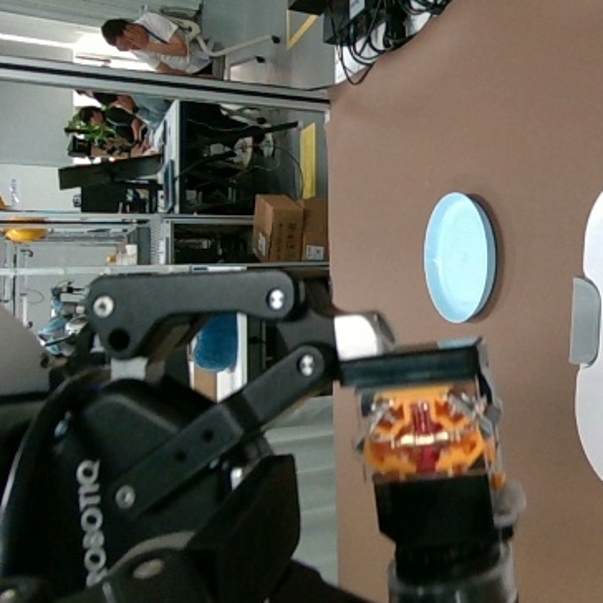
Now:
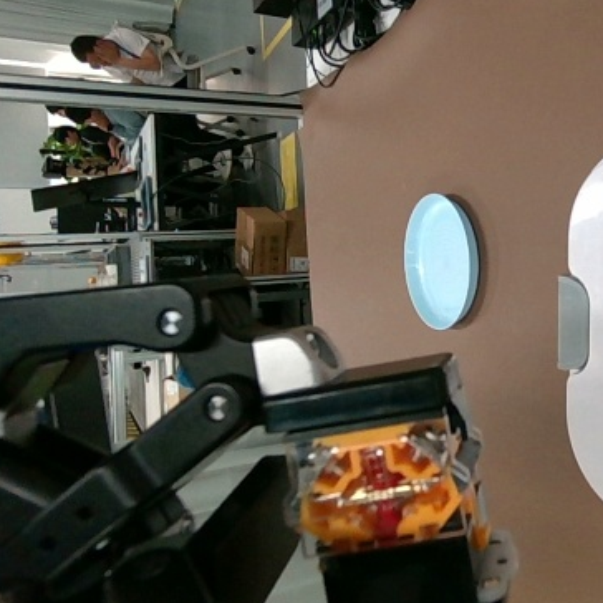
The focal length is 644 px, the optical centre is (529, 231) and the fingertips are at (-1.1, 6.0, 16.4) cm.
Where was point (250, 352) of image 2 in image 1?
[331, 325]
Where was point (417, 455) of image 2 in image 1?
[453, 411]
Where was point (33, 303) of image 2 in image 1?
[176, 280]
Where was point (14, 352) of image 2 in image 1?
[161, 315]
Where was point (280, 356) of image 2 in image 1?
[354, 330]
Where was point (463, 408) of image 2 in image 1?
[489, 380]
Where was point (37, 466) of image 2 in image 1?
[167, 402]
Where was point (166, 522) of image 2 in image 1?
[258, 452]
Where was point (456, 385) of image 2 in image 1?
[484, 362]
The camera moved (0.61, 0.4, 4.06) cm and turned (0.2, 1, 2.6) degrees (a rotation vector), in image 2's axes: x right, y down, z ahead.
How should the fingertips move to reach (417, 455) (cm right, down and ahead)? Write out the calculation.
Match in image 1: (453, 411)
Lens distortion: small
Without the rotation = (453, 411) rotated by (-0.2, -1, -2.6) degrees = (450, 417)
Disparity in y = 417 - 455 = -38 px
Pixels from centre = 417 - 231 = 186 px
Depth = (focal length · move down - pixels from centre · move ahead) / disparity = (644 · 0.4 - 186 · 4.06) / (-38) = (257.6 - 755.16) / (-38) = -497.56 / (-38) = 13.1 cm
Right of the camera = (x - centre x) · depth / focal length = (417 - 529) · 13.1 / 644 = -2.3 cm
Down from the camera = (y - centre y) · depth / focal length = (455 - 231) · 13.1 / 644 = 4.6 cm
Offset = (right, down, depth) - fingertips = (-2.3, 4.6, 13.1) - (-1.1, 6.0, 16.4) = (-1.2, -1.4, -3.3) cm
Between the fingers? maybe
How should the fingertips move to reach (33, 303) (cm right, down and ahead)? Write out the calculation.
Match in image 1: (176, 280)
Lens distortion: small
Without the rotation = (176, 280) rotated by (-0.2, -1, -2.6) degrees = (164, 299)
Disparity in x = 164 - 33 = 131 px
Pixels from centre = 164 - 529 = -365 px
Depth = (focal length · move right - pixels from centre · move ahead) / disparity = (644 · 0.61 - (-365) · 4.06) / 131 = (392.84 - (-1481.9)) / 131 = 1874.74 / 131 = 14.3 cm
Right of the camera ≈ -11.2 cm
Down from the camera ≈ 1.6 cm
Offset = (right, down, depth) - fingertips = (-11.2, 1.6, 14.3) - (-1.1, 6.0, 16.4) = (-10.1, -4.4, -2.1) cm
Between the fingers? no
